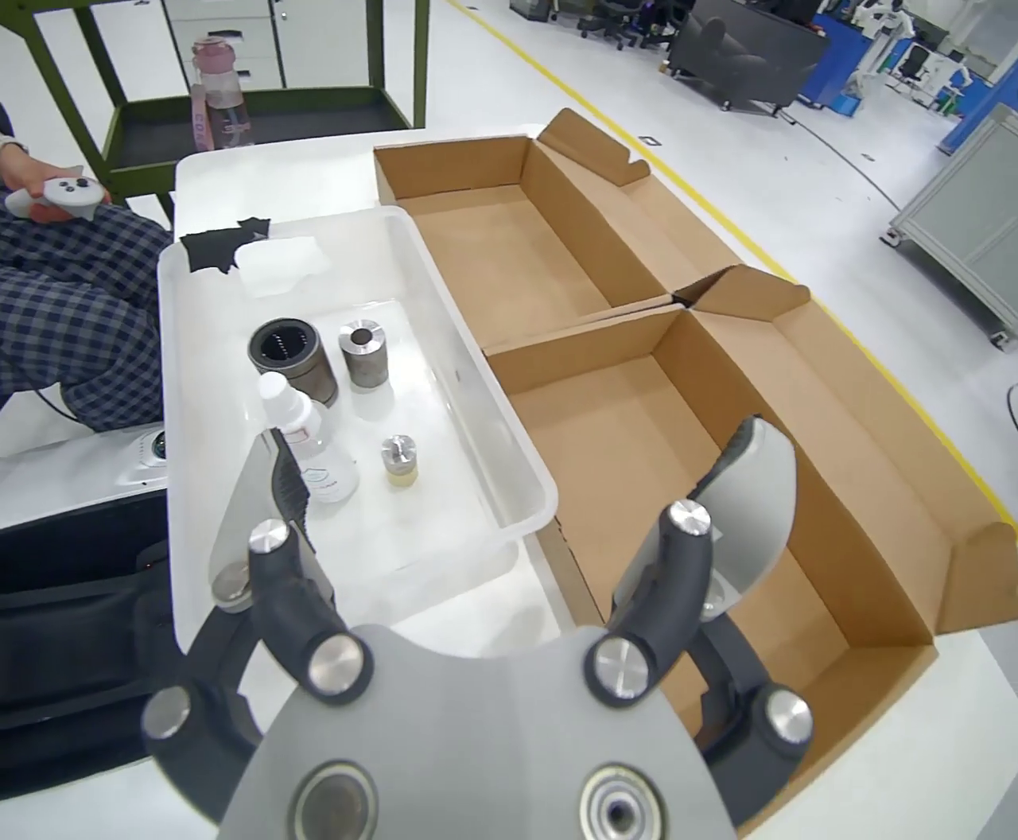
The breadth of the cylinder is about 4 cm.
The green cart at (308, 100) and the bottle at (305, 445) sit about 118 cm from each other.
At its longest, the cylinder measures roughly 6 cm.
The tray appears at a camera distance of 27 cm.
